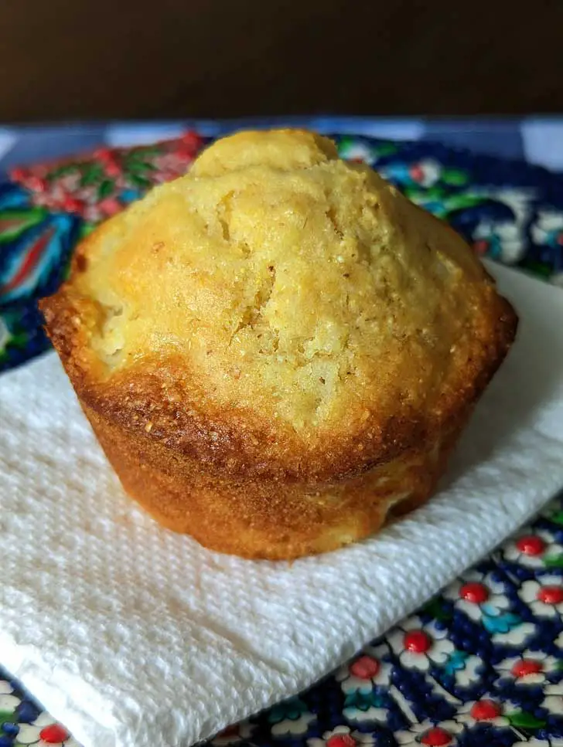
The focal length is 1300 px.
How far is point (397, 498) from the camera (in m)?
0.209
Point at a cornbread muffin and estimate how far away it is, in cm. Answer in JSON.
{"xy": [277, 346], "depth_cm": 19.9}
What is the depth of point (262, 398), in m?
0.196
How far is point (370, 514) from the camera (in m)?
0.207
